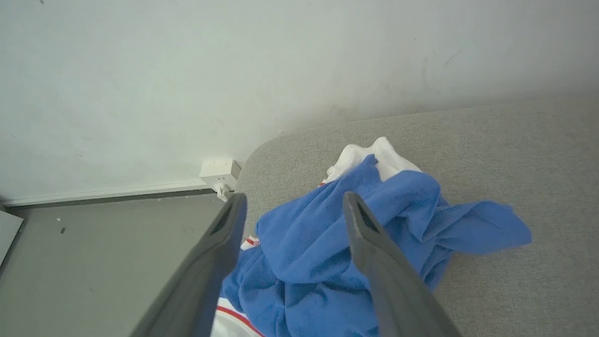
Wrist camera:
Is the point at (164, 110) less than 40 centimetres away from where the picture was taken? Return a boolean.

False

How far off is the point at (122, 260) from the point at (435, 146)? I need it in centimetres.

95.0 centimetres.

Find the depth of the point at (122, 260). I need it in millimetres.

802 millimetres.

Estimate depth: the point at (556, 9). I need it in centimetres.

28.0 centimetres.

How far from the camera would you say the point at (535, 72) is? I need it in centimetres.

36.0 centimetres.

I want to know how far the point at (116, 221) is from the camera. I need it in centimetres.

89.1 centimetres.

